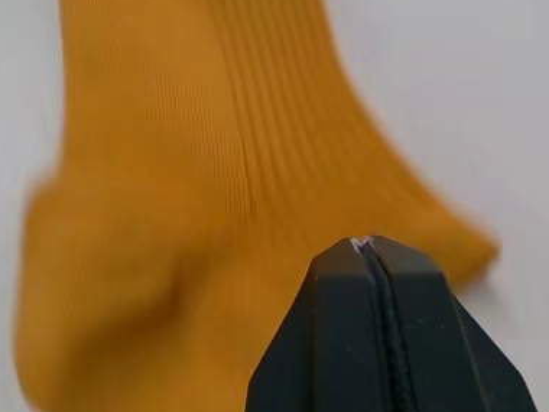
**The spot at (396,291) is how far from the camera?**
7.0 centimetres

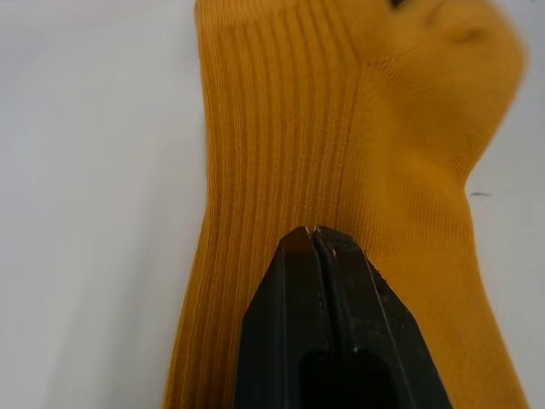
**The spot at (316,65) is how far from the camera?**
11.0 centimetres

